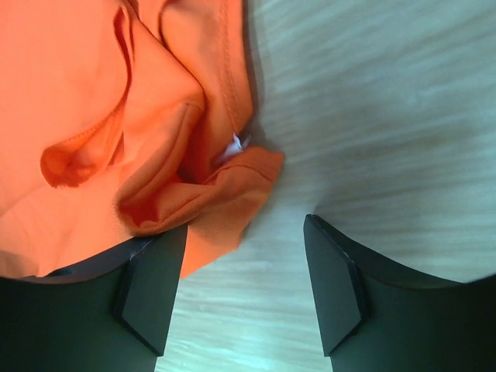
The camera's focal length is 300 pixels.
How far forward must the end effector still travel before its fingertips come level with the white label at (x=232, y=146)?
Roughly 3.2 cm.

how much left or right till im lined up with the white label at (x=232, y=146)
Left: 0.6 cm.

